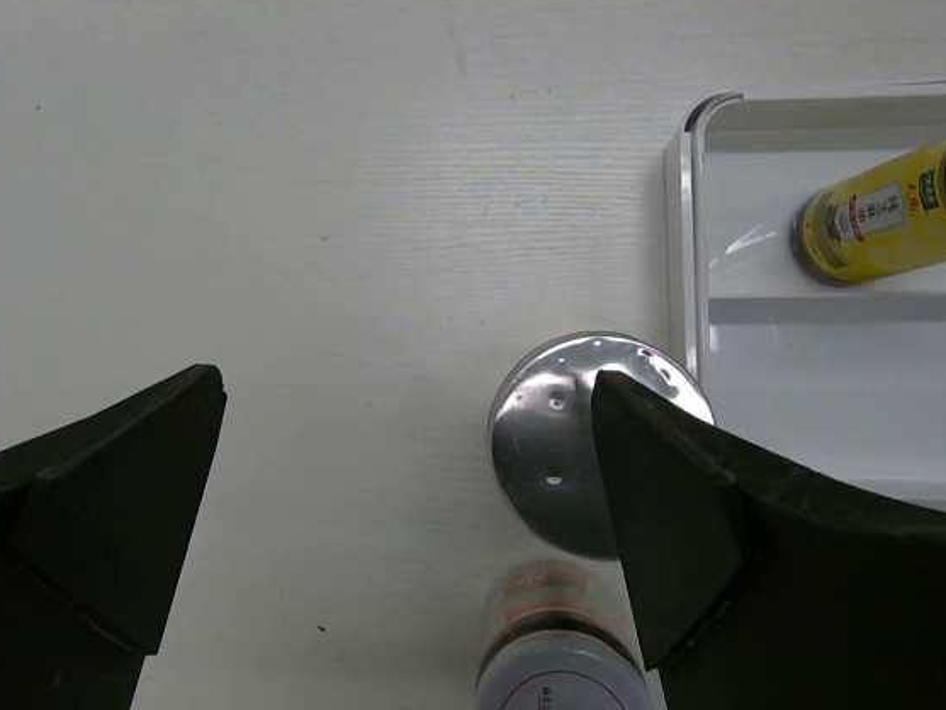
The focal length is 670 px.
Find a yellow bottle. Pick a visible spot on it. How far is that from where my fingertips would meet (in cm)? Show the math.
Where the fingertips would meet: pixel (403, 383), depth ≈ 14.9 cm
Yellow bottle: pixel (906, 216), depth ≈ 21.7 cm
Forward = object depth - fingertip depth = 21.7 - 14.9 = 6.8 cm
Right of the fingertips ≈ 16.3 cm
Down from the fingertips ≈ -4.7 cm
Straight-line distance = √(forward² + right² + down²) = √(6.8² + 16.3² + (-4.7)²) = 18.3 cm
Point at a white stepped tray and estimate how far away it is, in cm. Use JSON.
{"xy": [856, 383], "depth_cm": 29.1}
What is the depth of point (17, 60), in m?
0.37
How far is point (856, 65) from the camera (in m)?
0.31
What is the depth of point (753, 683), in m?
0.08
